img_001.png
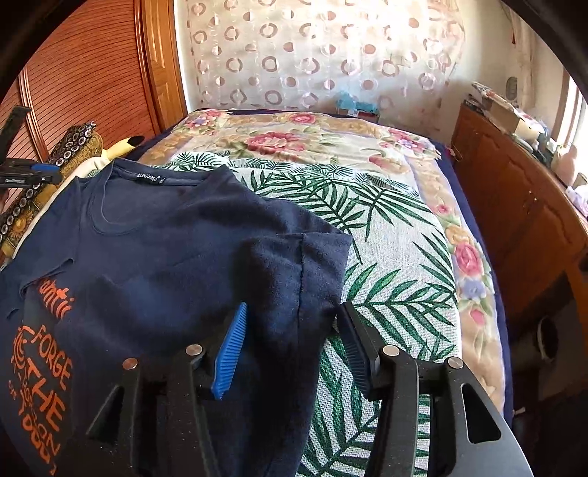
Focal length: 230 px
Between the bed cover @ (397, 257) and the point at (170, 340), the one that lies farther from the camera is the bed cover @ (397, 257).
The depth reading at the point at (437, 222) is 179 millimetres.
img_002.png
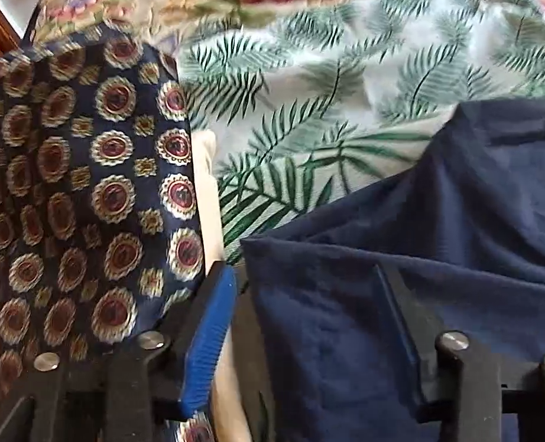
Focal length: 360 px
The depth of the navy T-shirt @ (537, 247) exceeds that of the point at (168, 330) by 50 millimetres.
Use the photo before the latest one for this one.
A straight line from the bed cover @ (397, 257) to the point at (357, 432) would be 118 millimetres long.
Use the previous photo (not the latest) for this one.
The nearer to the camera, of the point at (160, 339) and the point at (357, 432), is the point at (357, 432).
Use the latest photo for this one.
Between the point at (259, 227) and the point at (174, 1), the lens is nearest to the point at (259, 227).
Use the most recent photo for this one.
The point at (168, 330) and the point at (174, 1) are 818 millimetres apart.
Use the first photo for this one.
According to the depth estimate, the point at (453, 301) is 128 millimetres from the camera.
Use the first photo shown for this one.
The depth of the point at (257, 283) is 127 millimetres.
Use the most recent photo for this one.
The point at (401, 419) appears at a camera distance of 120 millimetres.
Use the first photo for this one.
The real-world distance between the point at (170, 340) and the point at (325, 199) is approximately 160 millimetres.
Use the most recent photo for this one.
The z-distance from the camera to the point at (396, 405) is 123 millimetres.
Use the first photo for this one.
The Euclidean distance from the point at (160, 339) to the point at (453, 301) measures 187 millimetres.
